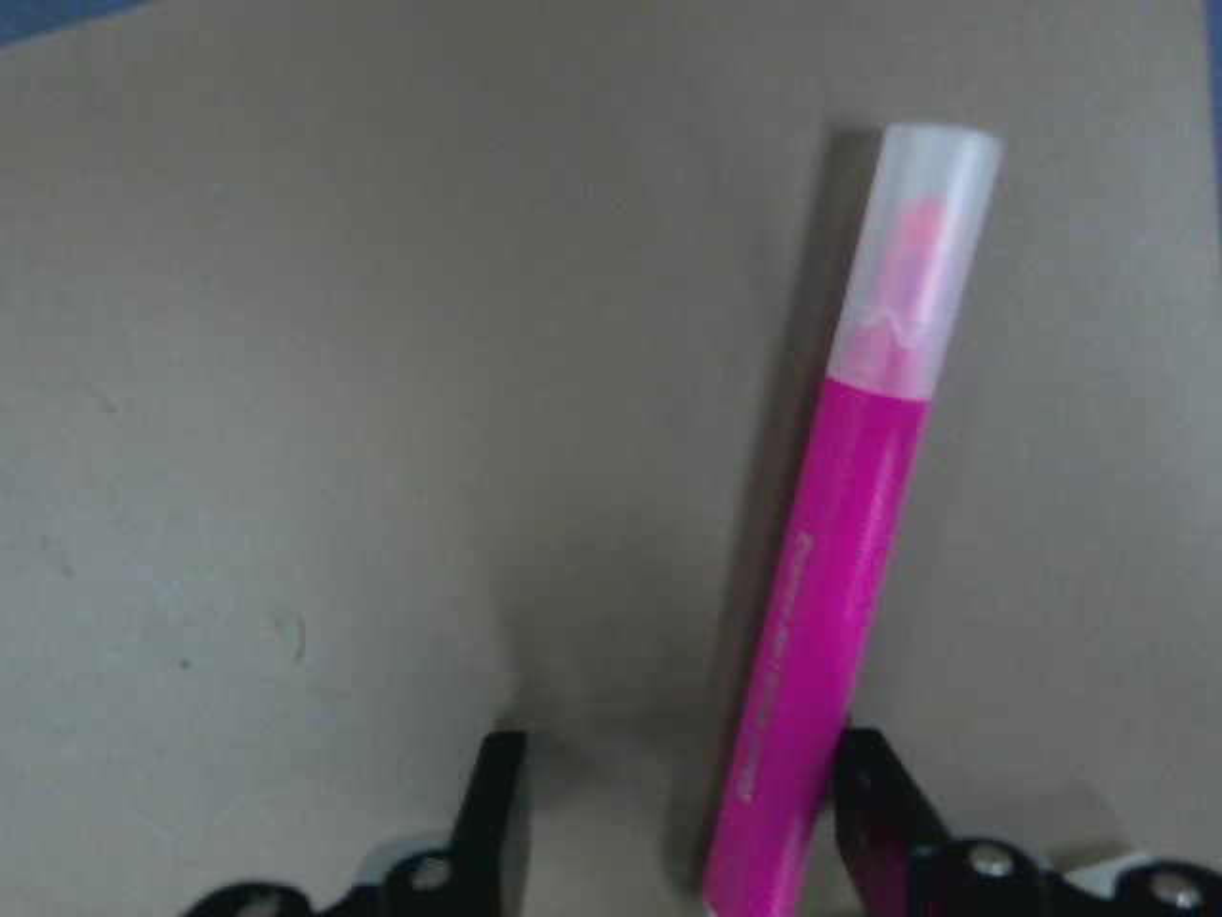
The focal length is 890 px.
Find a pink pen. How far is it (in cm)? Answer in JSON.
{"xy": [936, 172], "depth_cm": 11.8}
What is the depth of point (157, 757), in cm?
15.0
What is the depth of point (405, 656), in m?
0.146
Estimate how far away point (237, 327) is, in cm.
13.0
